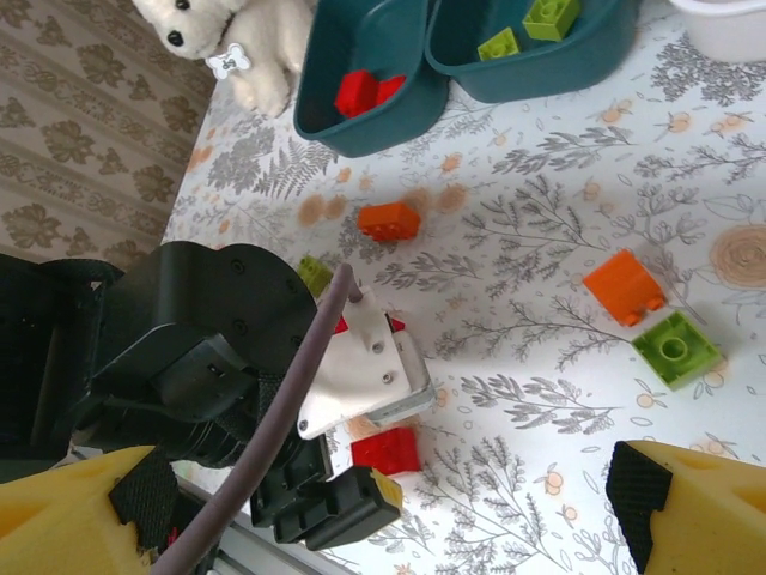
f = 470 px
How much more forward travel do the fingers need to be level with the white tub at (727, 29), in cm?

23.7 cm

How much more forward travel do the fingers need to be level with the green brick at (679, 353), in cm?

14.5 cm

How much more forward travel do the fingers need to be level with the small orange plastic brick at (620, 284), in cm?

18.3 cm

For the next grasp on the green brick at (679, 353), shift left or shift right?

Right

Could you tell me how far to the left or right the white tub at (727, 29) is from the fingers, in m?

0.199 m to the right

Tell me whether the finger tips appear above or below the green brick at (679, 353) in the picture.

Below

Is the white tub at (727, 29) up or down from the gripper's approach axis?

Up

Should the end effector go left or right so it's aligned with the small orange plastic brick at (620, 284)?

Right

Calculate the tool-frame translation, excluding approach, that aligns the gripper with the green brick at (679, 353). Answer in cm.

16.2 cm to the right, 7.0 cm down

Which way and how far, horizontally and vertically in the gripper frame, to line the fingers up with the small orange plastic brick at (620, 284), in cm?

14.1 cm to the right, 4.5 cm down

